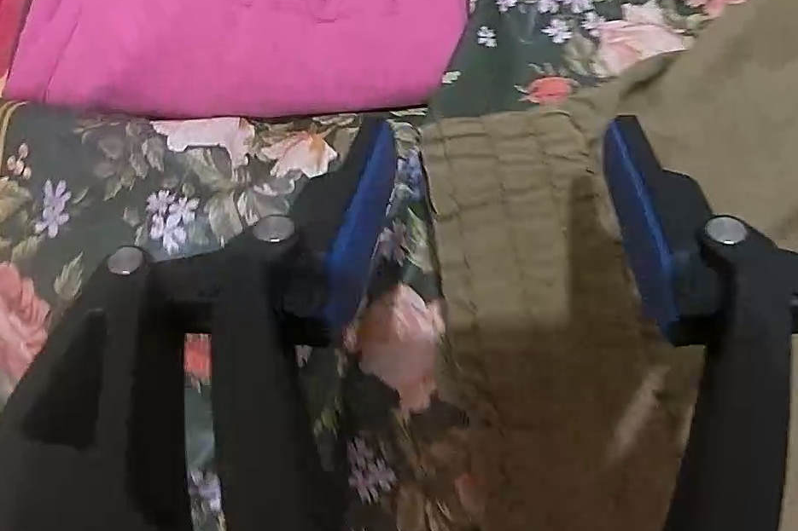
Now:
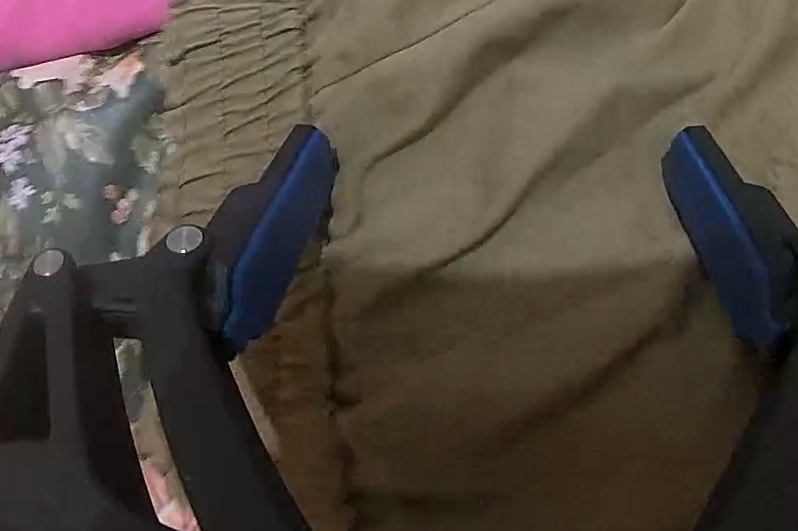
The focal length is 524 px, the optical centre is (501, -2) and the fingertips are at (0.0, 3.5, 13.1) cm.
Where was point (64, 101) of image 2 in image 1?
[232, 175]
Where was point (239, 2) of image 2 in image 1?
[517, 153]
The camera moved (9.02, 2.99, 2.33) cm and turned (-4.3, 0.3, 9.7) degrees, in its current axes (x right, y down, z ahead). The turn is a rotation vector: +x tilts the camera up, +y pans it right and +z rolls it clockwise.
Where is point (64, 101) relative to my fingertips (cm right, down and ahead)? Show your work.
Match in image 1: (232, 175)
Lens distortion: too large to triangulate
Depth ≈ 16.0 cm
Right of the camera ≈ -18.4 cm
Down from the camera ≈ 4.4 cm
From the fingertips = (right, down, depth) − fingertips = (-18.4, 4.4, 16.0) − (0.0, 3.5, 13.1) = (-18.4, 0.9, 2.9) cm
Between the fingers? no
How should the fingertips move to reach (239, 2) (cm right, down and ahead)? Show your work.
Match in image 1: (517, 153)
Lens distortion: too large to triangulate
Depth ≈ 15.4 cm
Right of the camera ≈ -8.4 cm
Down from the camera ≈ 0.1 cm
From the fingertips = (right, down, depth) − fingertips = (-8.4, 0.1, 15.4) − (0.0, 3.5, 13.1) = (-8.4, -3.4, 2.3) cm
Between the fingers? no
